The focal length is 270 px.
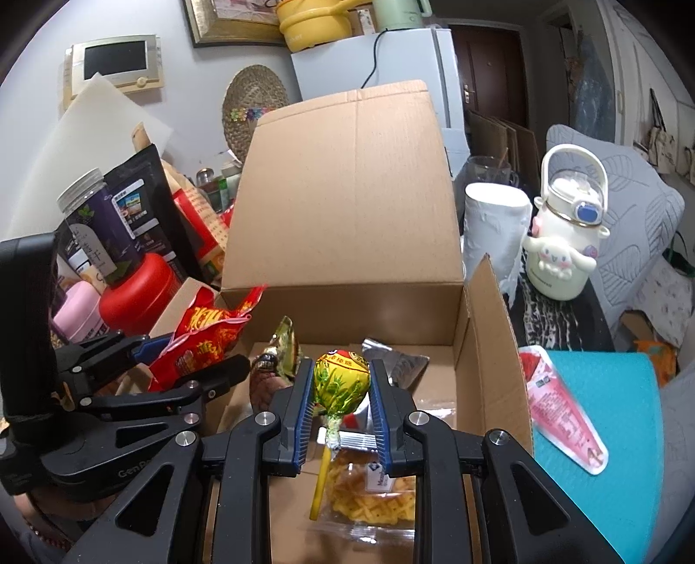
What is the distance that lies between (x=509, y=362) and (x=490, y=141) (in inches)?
37.42

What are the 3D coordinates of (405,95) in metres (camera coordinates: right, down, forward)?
(0.072, -0.229, 0.235)

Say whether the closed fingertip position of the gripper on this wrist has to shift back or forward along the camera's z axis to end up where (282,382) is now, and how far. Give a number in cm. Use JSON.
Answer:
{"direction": "forward", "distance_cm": 6.3}

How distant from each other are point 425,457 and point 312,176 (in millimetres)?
253

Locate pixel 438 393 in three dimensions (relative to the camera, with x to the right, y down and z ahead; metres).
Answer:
(0.087, 0.087, 0.218)

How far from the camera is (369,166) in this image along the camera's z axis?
9.05 inches

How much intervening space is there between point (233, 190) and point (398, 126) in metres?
0.420

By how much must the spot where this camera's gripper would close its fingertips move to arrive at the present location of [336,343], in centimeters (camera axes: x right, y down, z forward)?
(-0.7, 1.3, 15.0)

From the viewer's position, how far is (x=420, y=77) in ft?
1.809

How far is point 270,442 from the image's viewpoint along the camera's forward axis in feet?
0.235

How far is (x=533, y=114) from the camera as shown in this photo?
78.62 inches

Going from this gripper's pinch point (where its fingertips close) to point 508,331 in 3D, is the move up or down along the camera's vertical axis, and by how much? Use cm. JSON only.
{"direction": "up", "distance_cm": 1.8}

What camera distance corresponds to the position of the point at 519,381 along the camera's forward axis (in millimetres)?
99

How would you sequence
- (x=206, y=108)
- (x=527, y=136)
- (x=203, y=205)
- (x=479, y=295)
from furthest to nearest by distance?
1. (x=527, y=136)
2. (x=206, y=108)
3. (x=203, y=205)
4. (x=479, y=295)

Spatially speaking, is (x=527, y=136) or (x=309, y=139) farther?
(x=527, y=136)

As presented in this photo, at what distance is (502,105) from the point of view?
2218 millimetres

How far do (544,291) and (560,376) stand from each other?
13.2 cm

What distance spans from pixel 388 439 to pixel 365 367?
0.137 ft

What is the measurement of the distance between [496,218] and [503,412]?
21.0 centimetres

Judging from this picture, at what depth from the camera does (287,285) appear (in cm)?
23.4

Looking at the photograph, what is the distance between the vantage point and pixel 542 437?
0.159m

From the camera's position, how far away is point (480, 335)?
6.04 inches

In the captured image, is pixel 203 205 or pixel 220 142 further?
pixel 220 142

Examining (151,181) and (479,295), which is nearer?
(479,295)

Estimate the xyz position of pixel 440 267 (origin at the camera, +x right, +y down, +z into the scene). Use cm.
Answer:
(7.7, -2.2, 19.9)

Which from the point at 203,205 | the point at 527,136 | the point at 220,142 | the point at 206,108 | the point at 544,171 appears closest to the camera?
the point at 544,171

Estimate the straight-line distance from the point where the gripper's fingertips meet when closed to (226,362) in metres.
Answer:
0.071
